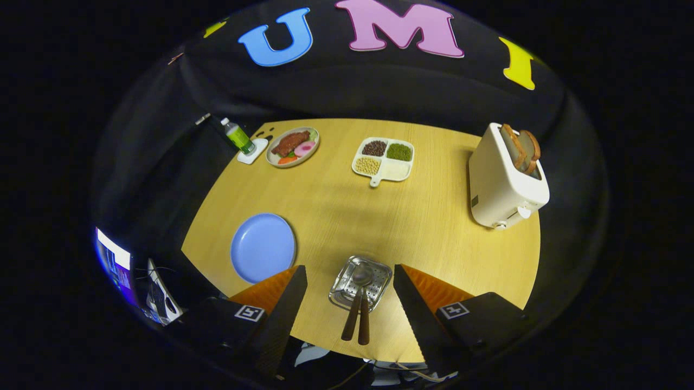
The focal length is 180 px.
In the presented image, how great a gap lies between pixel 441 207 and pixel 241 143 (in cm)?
71.5

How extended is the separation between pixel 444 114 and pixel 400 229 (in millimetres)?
492

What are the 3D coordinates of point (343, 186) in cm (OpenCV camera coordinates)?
(-2.1, -4.6, 44.9)

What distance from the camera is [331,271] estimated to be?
337mm

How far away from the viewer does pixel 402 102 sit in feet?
1.649

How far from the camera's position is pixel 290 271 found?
130 mm

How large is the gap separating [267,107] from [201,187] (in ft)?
2.214

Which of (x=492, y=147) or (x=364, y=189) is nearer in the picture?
(x=492, y=147)

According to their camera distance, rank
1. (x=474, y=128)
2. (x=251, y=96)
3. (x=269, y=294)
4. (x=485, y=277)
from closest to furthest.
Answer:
1. (x=269, y=294)
2. (x=485, y=277)
3. (x=474, y=128)
4. (x=251, y=96)

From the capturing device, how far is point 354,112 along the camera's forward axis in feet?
2.004

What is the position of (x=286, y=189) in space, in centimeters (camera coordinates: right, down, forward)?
(-18.7, -4.1, 48.4)

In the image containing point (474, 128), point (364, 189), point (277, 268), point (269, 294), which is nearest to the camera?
point (269, 294)

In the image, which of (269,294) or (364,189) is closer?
(269,294)

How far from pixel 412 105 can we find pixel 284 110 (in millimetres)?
550

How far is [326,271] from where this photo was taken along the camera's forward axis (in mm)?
338

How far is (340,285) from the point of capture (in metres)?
0.279

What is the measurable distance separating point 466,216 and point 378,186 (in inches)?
8.89

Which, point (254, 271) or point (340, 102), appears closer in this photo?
point (254, 271)

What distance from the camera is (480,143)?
322 millimetres

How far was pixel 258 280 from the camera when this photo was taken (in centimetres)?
33.9

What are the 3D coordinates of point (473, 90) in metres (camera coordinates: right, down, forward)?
(0.378, -0.401, 0.340)

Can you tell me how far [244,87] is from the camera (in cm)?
52.4

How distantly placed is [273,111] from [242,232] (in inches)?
25.76
